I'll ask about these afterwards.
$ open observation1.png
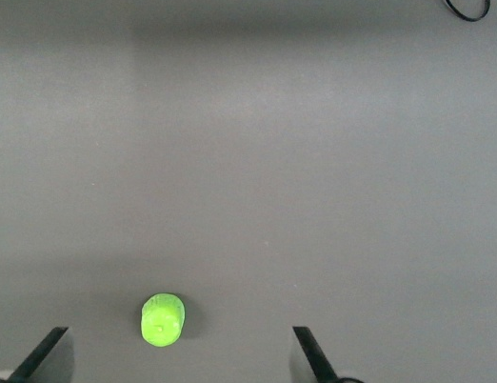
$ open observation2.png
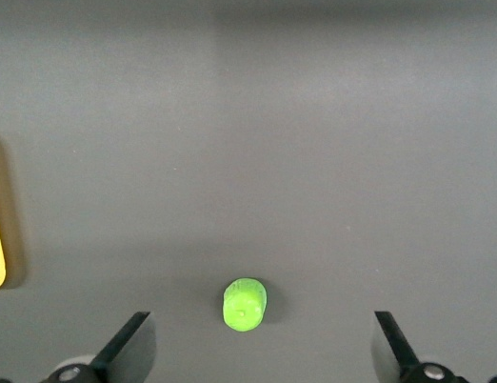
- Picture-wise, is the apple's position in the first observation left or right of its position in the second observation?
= left
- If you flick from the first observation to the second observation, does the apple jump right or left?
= right
